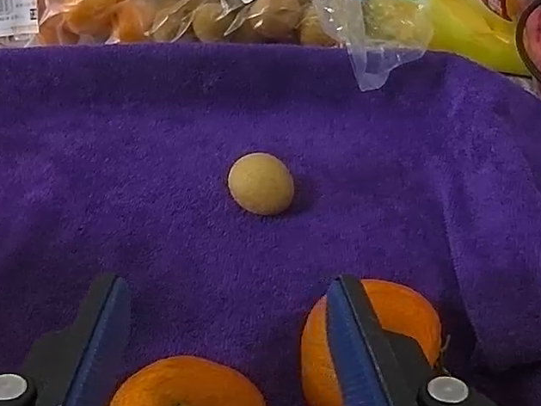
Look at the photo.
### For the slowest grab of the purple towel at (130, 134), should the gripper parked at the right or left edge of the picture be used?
Right.

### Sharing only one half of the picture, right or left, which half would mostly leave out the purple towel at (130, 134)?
Right.

